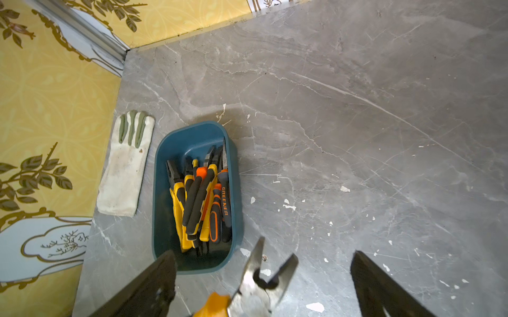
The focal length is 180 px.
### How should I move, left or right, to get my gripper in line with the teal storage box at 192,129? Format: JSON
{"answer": "left"}

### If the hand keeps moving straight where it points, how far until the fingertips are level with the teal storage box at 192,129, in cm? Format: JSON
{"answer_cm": 27.7}

